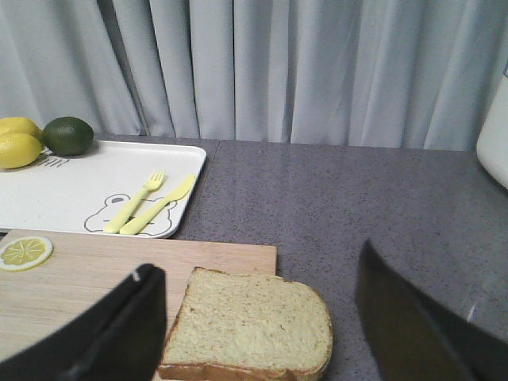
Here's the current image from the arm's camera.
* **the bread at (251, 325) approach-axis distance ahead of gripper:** 0.18 meters.
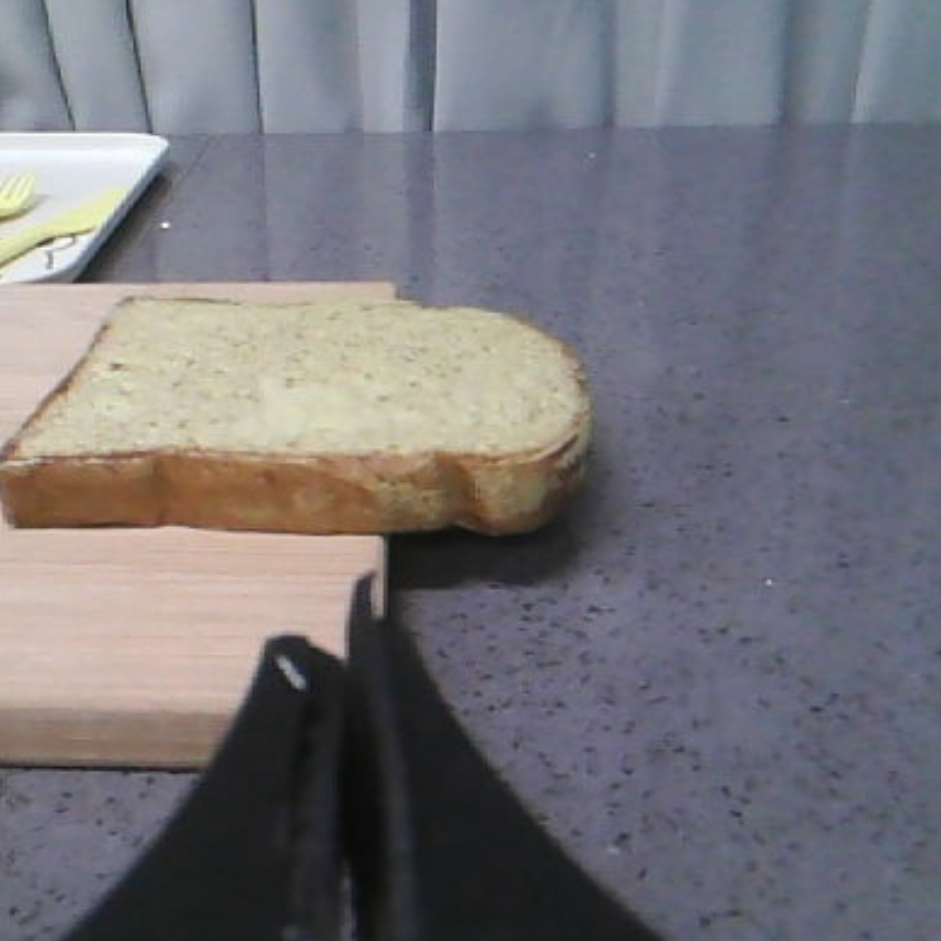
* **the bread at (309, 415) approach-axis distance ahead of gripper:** 0.18 meters.
